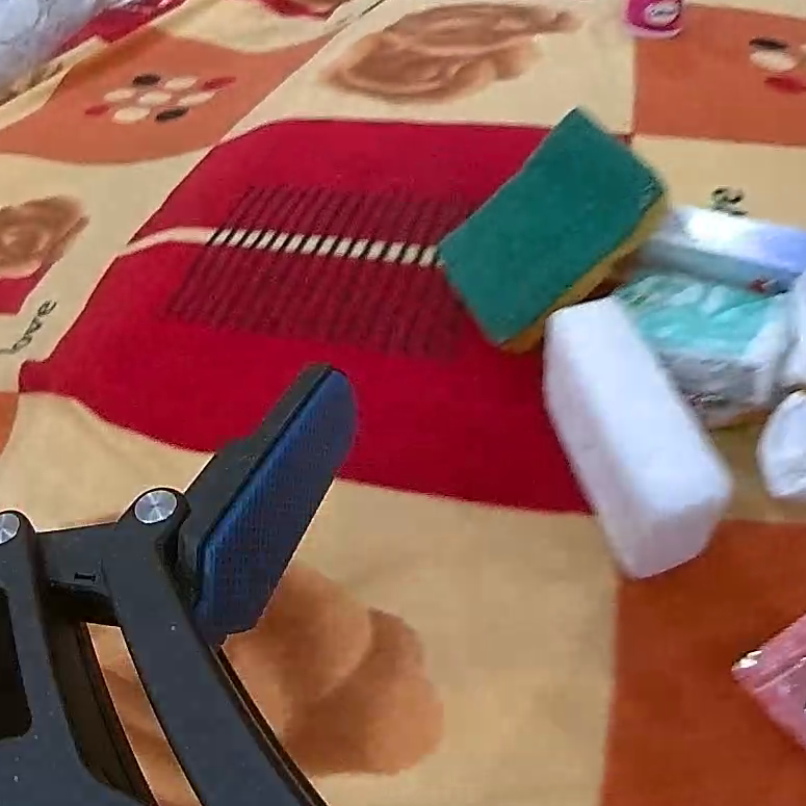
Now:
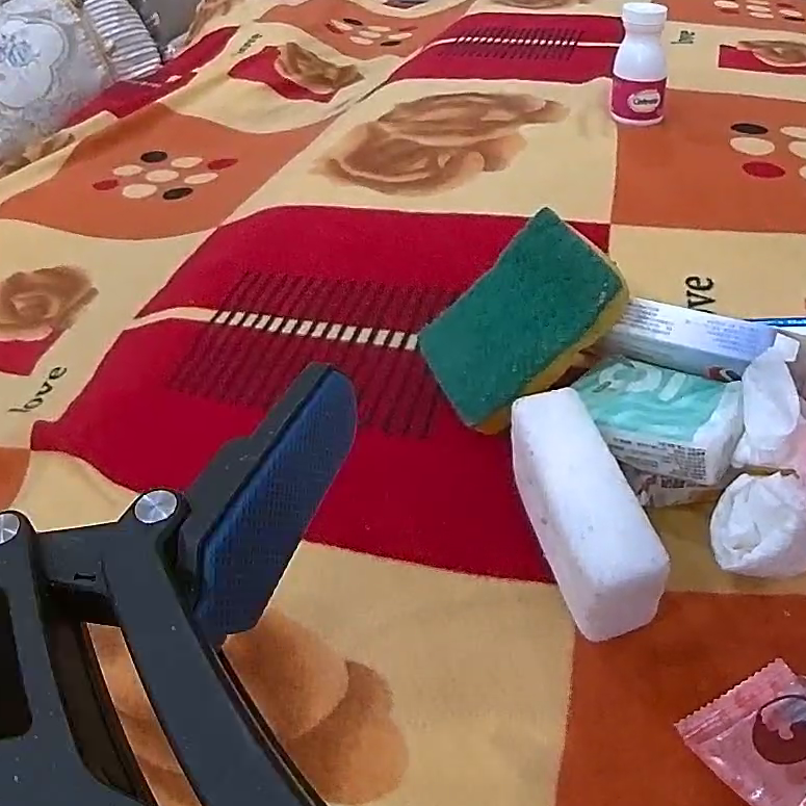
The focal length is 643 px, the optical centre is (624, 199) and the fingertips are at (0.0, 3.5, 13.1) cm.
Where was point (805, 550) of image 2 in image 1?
out of view
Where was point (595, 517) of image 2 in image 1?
[651, 441]
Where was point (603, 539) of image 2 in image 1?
[661, 465]
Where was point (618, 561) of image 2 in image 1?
[676, 488]
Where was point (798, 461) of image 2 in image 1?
out of view
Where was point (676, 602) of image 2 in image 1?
[724, 533]
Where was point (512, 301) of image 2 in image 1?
[541, 210]
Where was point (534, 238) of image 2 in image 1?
[564, 142]
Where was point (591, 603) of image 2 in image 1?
[639, 537]
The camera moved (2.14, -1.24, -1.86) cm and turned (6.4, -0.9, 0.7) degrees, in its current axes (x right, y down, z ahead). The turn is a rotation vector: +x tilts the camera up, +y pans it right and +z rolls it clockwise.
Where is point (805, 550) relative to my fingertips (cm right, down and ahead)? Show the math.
In image 1: out of view, so can't triangulate
Depth ~ 21.0 cm
Right of the camera ~ 6.9 cm
Down from the camera ~ 13.3 cm
Offset = (right, down, depth) - fingertips = (6.9, 13.3, 21.0) - (0.0, 3.5, 13.1) = (6.9, 9.8, 7.9) cm
Between the fingers? no
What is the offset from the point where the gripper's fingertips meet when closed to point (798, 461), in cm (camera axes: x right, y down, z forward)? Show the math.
In image 1: out of view, so can't triangulate
Depth ~ 22.6 cm
Right of the camera ~ 6.7 cm
Down from the camera ~ 10.1 cm
Offset = (right, down, depth) - fingertips = (6.7, 10.1, 22.6) - (0.0, 3.5, 13.1) = (6.7, 6.6, 9.5) cm
Between the fingers? no
